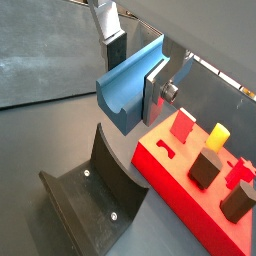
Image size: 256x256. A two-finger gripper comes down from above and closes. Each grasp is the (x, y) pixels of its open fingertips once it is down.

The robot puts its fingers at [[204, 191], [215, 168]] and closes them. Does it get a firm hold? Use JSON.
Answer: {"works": true}

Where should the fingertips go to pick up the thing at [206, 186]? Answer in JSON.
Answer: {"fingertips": [[189, 156], [218, 186]]}

